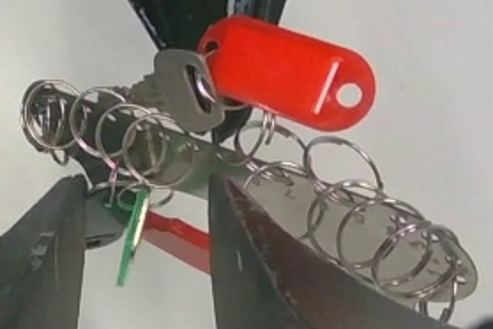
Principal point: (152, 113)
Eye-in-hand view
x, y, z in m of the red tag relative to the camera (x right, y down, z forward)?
(0.034, -0.011, 0.174)
